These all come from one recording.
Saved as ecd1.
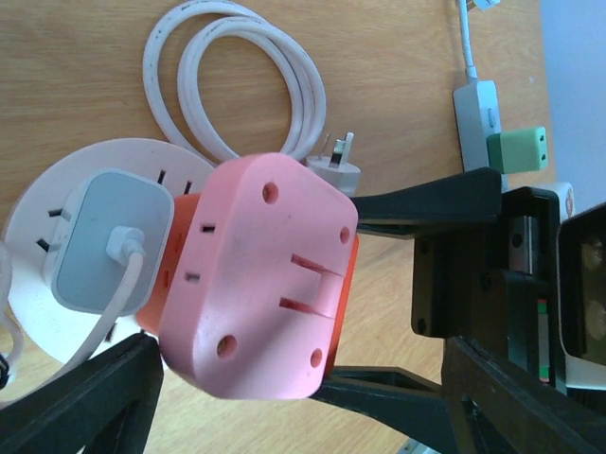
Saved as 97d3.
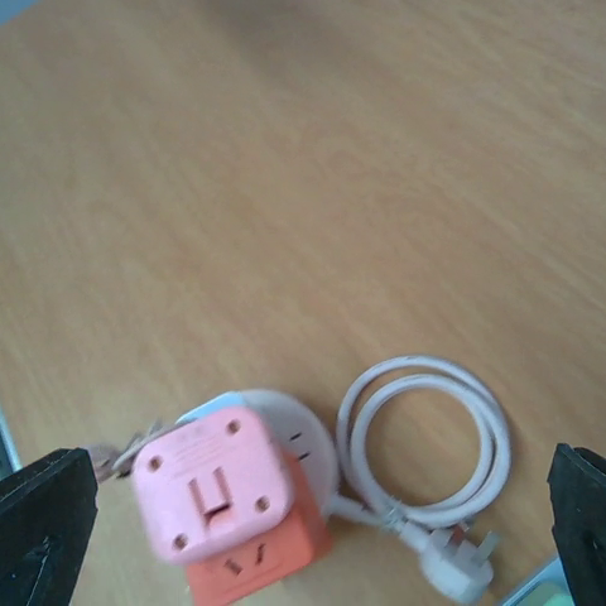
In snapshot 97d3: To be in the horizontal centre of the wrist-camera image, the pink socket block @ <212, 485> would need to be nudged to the right.
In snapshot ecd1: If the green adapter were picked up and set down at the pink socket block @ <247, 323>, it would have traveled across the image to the left.
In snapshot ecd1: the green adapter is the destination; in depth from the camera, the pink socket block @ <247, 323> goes farther
